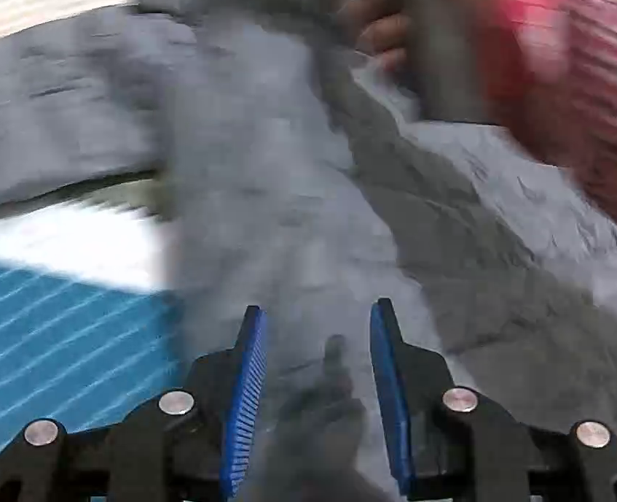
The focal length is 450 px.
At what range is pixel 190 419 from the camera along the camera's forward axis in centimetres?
7.7

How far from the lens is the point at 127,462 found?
0.064 m

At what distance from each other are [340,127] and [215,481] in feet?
0.598

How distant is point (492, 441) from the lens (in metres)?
0.068

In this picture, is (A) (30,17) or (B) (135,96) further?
(A) (30,17)

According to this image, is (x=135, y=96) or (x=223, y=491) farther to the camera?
(x=135, y=96)

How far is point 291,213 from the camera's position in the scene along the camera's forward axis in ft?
0.609

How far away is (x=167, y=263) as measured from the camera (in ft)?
0.679

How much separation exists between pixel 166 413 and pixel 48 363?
12.1 centimetres

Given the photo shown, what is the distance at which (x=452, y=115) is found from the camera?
16.3cm

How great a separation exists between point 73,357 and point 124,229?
71 millimetres

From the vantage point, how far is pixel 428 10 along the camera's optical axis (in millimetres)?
154

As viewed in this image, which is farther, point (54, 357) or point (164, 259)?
point (164, 259)

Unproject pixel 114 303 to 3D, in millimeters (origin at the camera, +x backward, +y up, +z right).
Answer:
(-188, -25, -87)

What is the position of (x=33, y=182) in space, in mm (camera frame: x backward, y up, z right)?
(-191, 31, -137)

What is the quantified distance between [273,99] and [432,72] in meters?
0.085

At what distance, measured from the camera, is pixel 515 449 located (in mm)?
65
